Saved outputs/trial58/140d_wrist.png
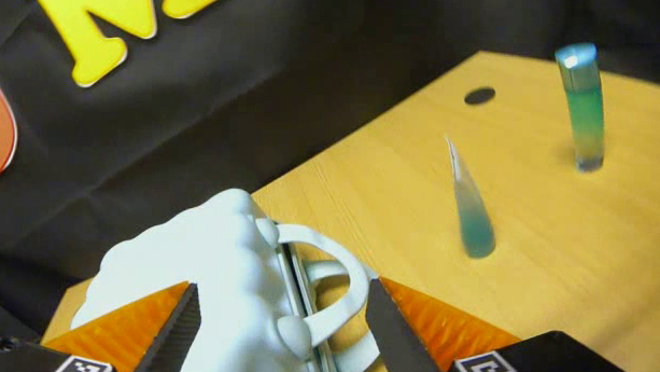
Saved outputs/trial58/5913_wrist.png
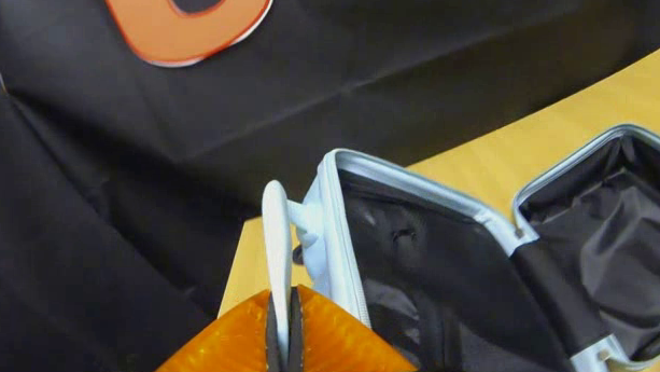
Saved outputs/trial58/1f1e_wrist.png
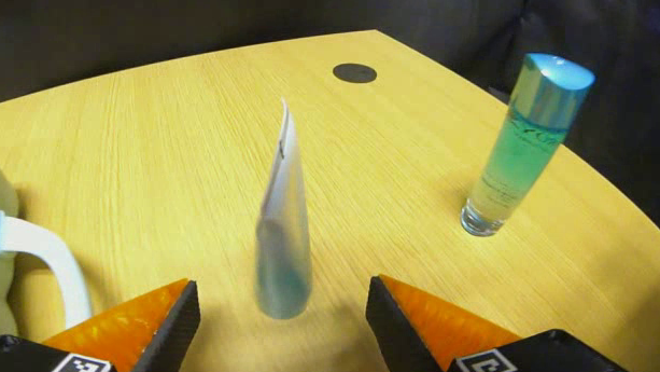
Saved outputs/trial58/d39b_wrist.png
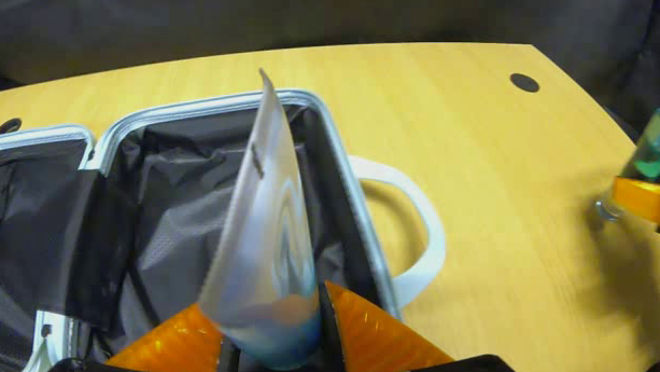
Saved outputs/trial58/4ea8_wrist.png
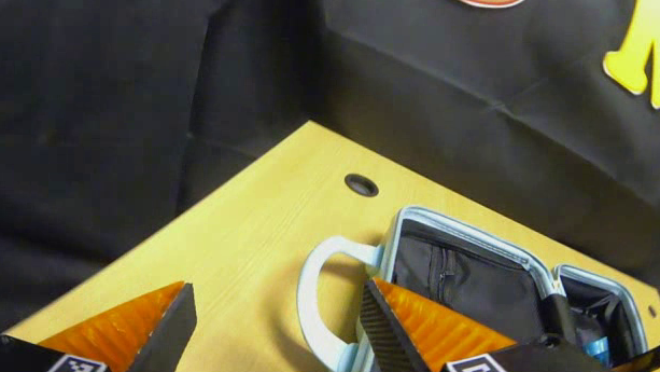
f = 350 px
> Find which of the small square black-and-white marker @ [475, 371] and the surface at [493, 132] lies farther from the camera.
It's the surface at [493, 132].
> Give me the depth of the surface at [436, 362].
Close to 0.087 meters.
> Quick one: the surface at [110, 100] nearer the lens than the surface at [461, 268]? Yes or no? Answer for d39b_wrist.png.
No
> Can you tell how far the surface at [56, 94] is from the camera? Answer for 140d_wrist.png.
The camera is 0.424 meters from the surface at [56, 94].
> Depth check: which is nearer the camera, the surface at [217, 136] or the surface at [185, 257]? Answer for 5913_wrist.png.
The surface at [217, 136] is in front.
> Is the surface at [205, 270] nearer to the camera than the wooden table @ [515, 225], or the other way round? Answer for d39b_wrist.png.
The surface at [205, 270] is closer to the camera.
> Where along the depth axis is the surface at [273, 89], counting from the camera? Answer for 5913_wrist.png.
It's roughly 0.504 meters from the lens.
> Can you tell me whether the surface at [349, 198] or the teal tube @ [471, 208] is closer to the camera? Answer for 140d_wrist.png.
Looks like the teal tube @ [471, 208].
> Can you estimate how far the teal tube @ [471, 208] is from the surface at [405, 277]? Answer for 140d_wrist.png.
approx 0.112 meters
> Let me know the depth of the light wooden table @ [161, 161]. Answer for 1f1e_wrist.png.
Estimated at 0.253 meters.
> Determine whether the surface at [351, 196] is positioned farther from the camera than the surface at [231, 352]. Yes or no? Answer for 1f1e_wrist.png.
Yes
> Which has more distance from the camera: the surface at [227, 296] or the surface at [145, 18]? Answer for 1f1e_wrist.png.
That's the surface at [145, 18].
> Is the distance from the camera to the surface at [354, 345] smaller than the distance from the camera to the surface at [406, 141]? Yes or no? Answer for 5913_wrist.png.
Yes
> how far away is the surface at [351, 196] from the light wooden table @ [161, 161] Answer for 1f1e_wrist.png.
Looks like 0.153 meters.
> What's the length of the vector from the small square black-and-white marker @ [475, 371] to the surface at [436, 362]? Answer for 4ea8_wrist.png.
Around 0.016 meters.
